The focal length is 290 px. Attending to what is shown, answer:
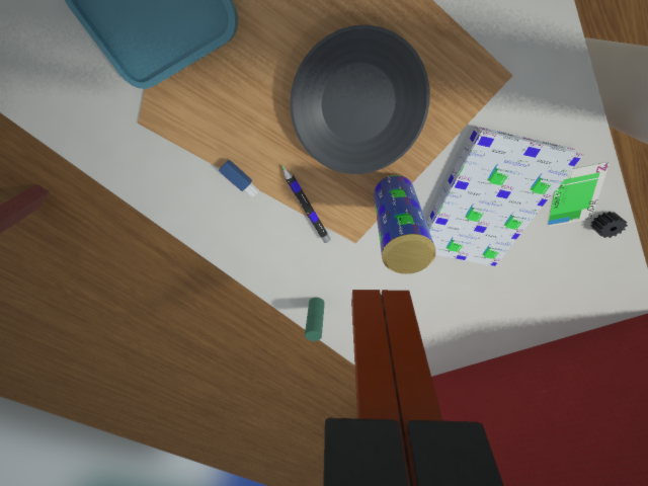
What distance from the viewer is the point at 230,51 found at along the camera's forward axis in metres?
0.305

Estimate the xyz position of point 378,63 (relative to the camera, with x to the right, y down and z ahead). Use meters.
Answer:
(0.055, -0.183, 0.298)

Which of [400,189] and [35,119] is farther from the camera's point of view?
[35,119]

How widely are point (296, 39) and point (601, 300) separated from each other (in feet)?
2.046

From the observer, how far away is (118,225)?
1434mm

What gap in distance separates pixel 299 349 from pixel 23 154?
69.14 inches

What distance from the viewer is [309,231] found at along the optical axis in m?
0.449

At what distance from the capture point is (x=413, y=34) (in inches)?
11.26

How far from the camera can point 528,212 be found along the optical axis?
38.3cm

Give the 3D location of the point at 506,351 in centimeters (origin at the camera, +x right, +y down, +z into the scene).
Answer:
(38.5, 22.9, 61.6)

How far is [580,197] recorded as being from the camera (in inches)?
15.13

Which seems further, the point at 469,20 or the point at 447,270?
the point at 447,270

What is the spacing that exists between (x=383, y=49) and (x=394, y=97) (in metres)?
0.050

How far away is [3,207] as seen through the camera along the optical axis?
46.26 inches

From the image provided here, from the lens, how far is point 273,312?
1.790 m

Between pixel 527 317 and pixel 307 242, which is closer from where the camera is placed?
pixel 307 242

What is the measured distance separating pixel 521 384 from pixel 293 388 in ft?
7.091
